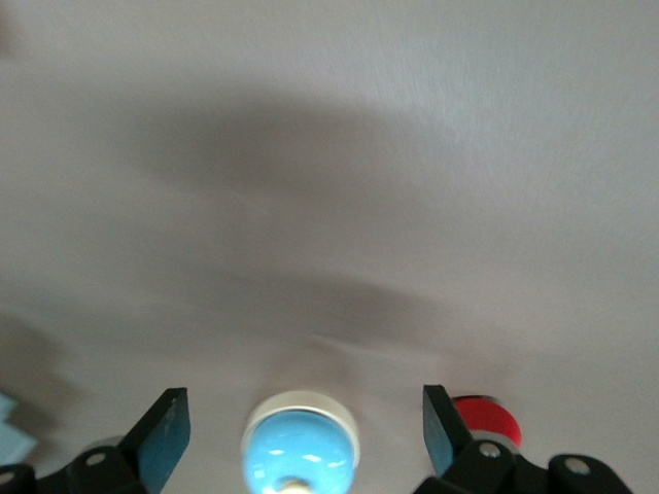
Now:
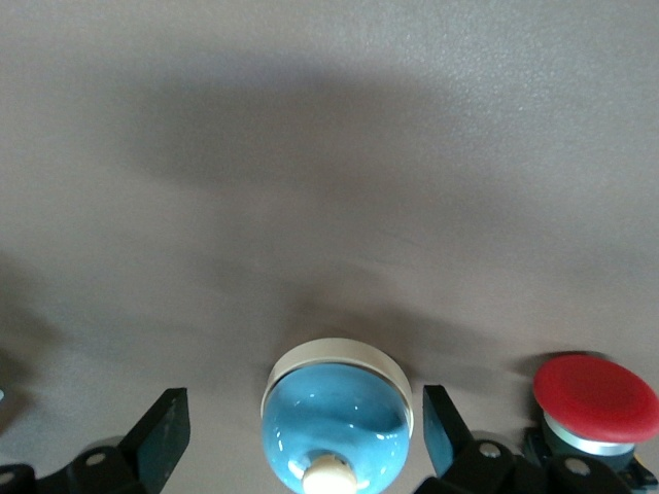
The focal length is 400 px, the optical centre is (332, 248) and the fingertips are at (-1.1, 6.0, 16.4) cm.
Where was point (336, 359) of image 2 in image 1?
[303, 408]
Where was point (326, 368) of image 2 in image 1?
[296, 415]
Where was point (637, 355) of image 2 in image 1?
[514, 397]
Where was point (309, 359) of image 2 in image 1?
[284, 407]
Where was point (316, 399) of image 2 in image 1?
[287, 438]
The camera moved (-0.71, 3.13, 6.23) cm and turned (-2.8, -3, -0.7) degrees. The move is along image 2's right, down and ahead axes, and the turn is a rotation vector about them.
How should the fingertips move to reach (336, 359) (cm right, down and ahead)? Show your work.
In image 1: (303, 408)
Lens distortion: small
Corrected for the turn = (303, 408) rotated by (2.8, 3, 0.7) degrees = (323, 385)
Disparity in y = 385 - 359 = 26 px
Pixels from centre = 385 - 248 = 137 px
Depth = (focal length * move down - pixels from centre * move ahead) / disparity = (400 * 3.13 - 137 * 6.23) / 26 = (1252 - 853.51) / 26 = 398.49 / 26 = 15.3 cm
Right of the camera = (x - centre x) * depth / focal length = (336 - 332) * 15.3 / 400 = 0.2 cm
Down from the camera = (y - centre y) * depth / focal length = (359 - 248) * 15.3 / 400 = 4.2 cm
From the fingertips = (right, down, depth) - fingertips = (0.2, 4.2, 15.3) - (-1.1, 6.0, 16.4) = (1.3, -1.8, -1.1) cm
Between the fingers? no
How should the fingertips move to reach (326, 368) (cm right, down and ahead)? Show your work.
In image 1: (296, 415)
Lens distortion: small
Corrected for the turn = (296, 415) rotated by (2.8, 3, 0.7) degrees = (316, 392)
Disparity in y = 392 - 368 = 24 px
Pixels from centre = 392 - 248 = 144 px
Depth = (focal length * move down - pixels from centre * move ahead) / disparity = (400 * 3.13 - 144 * 6.23) / 24 = (1252 - 897.12) / 24 = 354.88 / 24 = 14.8 cm
Right of the camera = (x - centre x) * depth / focal length = (326 - 332) * 14.8 / 400 = -0.2 cm
Down from the camera = (y - centre y) * depth / focal length = (368 - 248) * 14.8 / 400 = 4.4 cm
From the fingertips = (right, down, depth) - fingertips = (-0.2, 4.4, 14.8) - (-1.1, 6.0, 16.4) = (0.9, -1.6, -1.6) cm
Between the fingers? maybe
